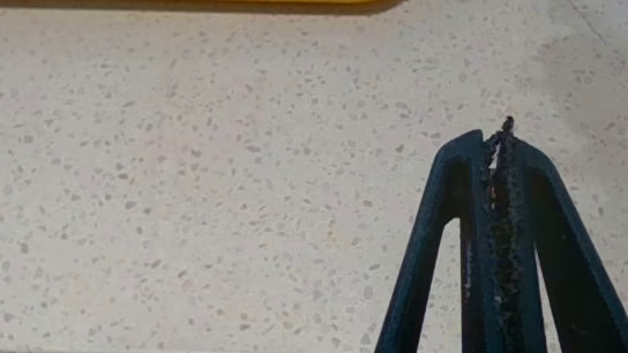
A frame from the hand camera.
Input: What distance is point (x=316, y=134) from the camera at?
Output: ~0.337 meters
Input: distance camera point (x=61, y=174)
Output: ~0.340 meters
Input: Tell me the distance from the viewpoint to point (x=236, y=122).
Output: ~0.345 meters
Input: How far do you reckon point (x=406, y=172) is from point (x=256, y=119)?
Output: ~0.074 meters
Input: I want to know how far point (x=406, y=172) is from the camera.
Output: ~0.322 meters
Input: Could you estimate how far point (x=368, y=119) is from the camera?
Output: ~0.338 meters
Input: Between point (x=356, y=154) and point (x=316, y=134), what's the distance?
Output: ~0.021 meters
